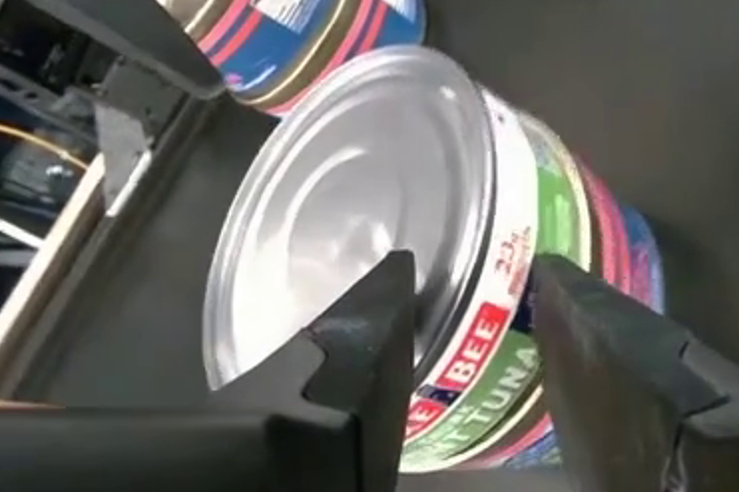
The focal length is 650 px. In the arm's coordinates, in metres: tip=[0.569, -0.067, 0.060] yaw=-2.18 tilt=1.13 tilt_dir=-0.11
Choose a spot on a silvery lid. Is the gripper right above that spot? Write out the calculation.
Silvery lid: pixel (375, 232)
Going straight down, the gripper lands at: (481, 277)
Gap right in the picture ≈ -0.018 m
Gap up in the picture ≈ 0.012 m
Picture right, in the arm's axes = (cos(yaw), sin(yaw)) = (cos(-2.18), sin(-2.18)) = (-0.572, -0.820)
Picture up, in the arm's axes = (-sin(yaw), cos(yaw)) = (0.820, -0.572)
Move = gap right × picture right + gap up × picture up = -0.018 × (-0.572, -0.820) + 0.012 × (0.820, -0.572) = (0.020, 0.008) m
Goal = tip + move = (0.569, -0.067) + (0.020, 0.008) = (0.589, -0.059) m
Distance to move = √(0.020² + 0.008²) = 0.022 m
Lined up (within 0.02 m)? 0.022 ≥ 0.02, so no
